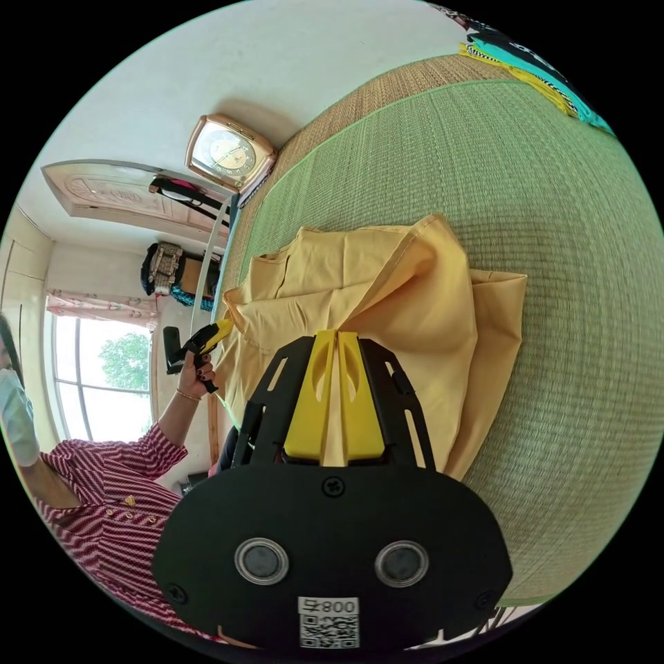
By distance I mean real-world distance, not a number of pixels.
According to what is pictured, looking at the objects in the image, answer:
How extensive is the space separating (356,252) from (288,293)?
153 millimetres

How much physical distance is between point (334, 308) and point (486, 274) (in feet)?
0.609

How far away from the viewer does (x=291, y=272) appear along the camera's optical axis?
1.155 feet

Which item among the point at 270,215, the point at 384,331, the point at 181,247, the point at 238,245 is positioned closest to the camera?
the point at 384,331

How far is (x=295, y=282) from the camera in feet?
1.092

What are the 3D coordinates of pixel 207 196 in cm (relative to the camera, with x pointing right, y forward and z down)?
(-80.3, 91.5, -93.9)

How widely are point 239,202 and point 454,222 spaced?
1135 mm

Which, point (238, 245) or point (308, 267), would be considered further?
point (238, 245)

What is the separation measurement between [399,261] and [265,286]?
34.4 cm

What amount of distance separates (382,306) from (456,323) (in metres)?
0.078

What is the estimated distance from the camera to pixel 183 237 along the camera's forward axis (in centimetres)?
159.5

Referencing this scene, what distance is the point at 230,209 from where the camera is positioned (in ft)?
3.049

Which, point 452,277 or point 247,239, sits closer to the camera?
point 452,277

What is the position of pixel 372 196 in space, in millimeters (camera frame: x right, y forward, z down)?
(70, 254, -228)

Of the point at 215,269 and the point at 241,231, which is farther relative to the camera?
the point at 215,269

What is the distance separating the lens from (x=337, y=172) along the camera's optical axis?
0.320 m

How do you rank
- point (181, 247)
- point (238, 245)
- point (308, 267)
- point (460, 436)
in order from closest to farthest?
point (460, 436), point (308, 267), point (238, 245), point (181, 247)

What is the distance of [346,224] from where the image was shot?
293 millimetres

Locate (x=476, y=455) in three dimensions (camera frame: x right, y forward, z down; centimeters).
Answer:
(14.6, 13.5, 11.5)

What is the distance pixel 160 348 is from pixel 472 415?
3.542 m

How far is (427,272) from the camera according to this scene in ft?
0.532

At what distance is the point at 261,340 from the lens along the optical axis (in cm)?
41.1

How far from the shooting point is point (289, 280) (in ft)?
1.161
